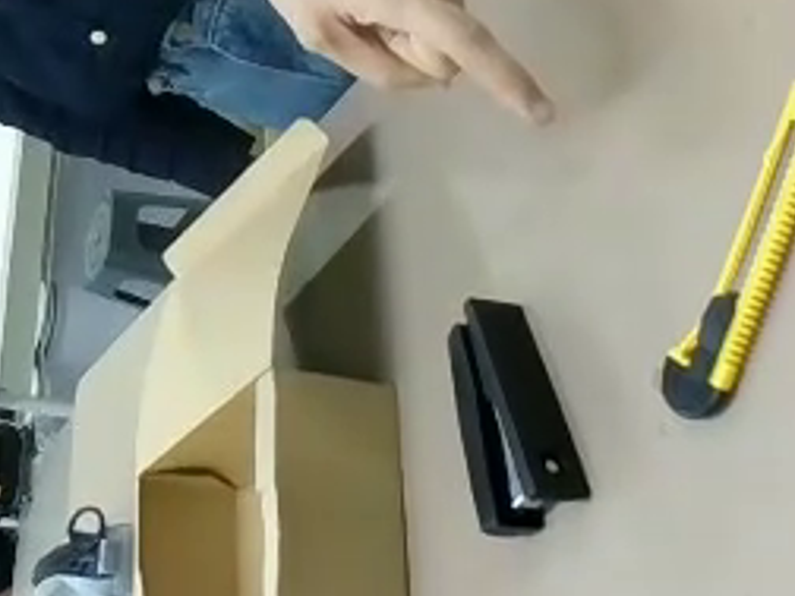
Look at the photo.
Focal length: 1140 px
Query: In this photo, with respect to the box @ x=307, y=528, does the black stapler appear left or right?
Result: Right
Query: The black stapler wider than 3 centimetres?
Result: Yes
